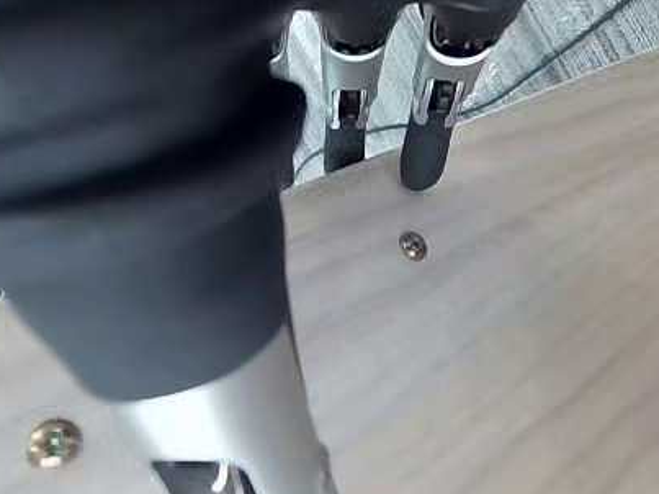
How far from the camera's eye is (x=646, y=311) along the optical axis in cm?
19.8

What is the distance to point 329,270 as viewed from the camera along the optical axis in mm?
155

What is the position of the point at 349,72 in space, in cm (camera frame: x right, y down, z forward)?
(0.5, -4.9, 14.5)

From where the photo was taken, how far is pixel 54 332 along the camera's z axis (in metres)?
0.05

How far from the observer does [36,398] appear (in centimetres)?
9.2

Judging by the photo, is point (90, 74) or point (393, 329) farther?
point (393, 329)

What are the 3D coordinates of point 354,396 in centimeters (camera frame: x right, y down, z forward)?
(0.7, 4.2, 13.7)

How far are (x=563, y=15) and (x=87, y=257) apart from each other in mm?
735

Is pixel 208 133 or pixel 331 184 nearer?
pixel 208 133

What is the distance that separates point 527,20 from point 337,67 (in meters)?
0.64

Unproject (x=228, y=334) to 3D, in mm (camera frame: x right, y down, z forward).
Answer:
(-12, 10, 55)

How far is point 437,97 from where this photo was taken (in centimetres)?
14.8

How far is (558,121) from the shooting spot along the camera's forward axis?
0.745 feet

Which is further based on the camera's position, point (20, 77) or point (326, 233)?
point (326, 233)

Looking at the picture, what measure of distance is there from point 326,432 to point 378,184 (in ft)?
0.28

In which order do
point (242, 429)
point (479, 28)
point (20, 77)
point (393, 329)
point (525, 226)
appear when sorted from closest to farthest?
point (20, 77), point (242, 429), point (479, 28), point (393, 329), point (525, 226)

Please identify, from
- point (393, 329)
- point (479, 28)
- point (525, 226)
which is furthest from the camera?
point (525, 226)

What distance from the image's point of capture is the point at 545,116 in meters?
0.22

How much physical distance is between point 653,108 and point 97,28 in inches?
11.23

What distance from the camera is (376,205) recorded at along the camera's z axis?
0.555 feet

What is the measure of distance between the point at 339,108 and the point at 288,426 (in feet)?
0.37

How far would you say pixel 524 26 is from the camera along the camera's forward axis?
68.8 centimetres
